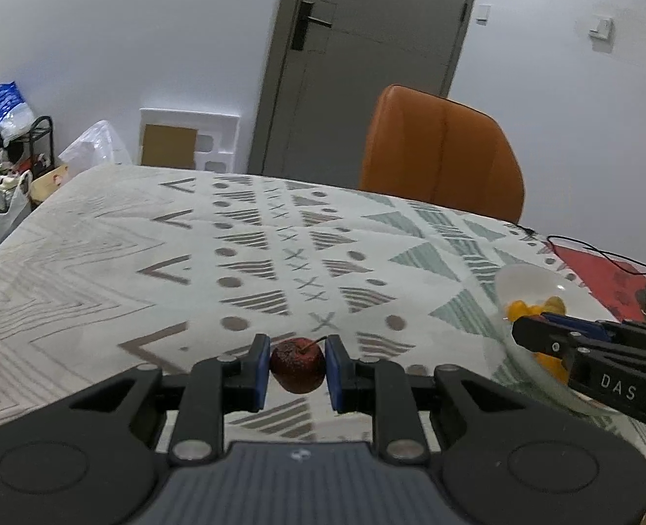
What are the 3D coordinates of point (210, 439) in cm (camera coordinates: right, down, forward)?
(-2.1, 3.4, 6.2)

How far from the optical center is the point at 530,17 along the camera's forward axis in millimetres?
1020

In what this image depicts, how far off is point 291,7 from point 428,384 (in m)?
1.638

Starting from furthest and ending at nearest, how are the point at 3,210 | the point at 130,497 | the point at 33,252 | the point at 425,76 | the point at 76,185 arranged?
1. the point at 425,76
2. the point at 3,210
3. the point at 76,185
4. the point at 33,252
5. the point at 130,497

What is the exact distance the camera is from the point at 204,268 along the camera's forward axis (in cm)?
28.2

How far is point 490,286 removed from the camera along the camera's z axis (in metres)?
0.374

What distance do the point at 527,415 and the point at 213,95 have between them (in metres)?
1.658

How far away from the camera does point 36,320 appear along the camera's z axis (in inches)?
7.30

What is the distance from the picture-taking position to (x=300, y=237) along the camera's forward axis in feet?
1.177

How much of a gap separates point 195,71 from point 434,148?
1.141 m

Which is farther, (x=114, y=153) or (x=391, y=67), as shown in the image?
(x=391, y=67)

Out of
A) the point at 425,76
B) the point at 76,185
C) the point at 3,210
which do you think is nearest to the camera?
the point at 76,185

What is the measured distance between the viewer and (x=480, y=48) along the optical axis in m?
1.355

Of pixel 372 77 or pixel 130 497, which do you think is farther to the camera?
pixel 372 77

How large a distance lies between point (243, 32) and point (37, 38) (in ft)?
3.292

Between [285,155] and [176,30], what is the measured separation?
0.786 metres

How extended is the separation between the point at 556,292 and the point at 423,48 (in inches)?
61.01

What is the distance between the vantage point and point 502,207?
2.719ft

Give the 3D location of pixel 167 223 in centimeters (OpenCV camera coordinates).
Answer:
(-14.9, -3.7, 32.5)

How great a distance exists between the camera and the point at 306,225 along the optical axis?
0.386 m

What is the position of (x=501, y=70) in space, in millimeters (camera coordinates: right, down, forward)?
(766, -801, 1250)

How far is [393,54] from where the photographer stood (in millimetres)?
1476

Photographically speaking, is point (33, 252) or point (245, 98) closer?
point (33, 252)
